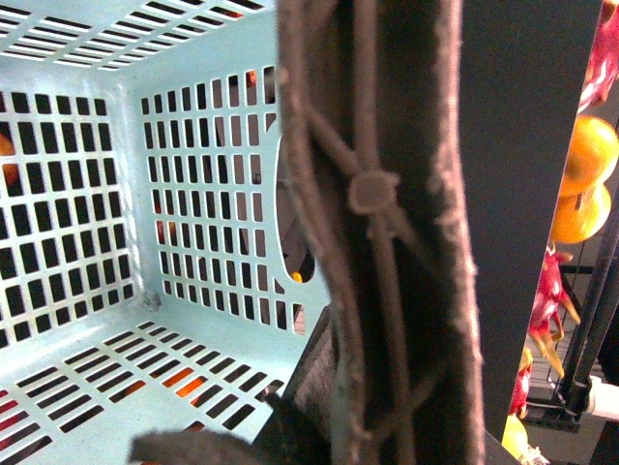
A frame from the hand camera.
Out of point column 201, row 245 and point column 216, row 395, the one further from the camera is point column 201, row 245.
The camera is separated from point column 72, row 203 by 289 millimeters.
The distance between the lens and point column 90, row 225 is 303 millimeters.
In camera coordinates, point column 42, row 329 has a depth of 288 millimeters.
Straight-line distance, point column 90, row 225 to point column 42, row 329: 85 millimeters.
From the lens, point column 119, row 167 is about 315 millimeters away.
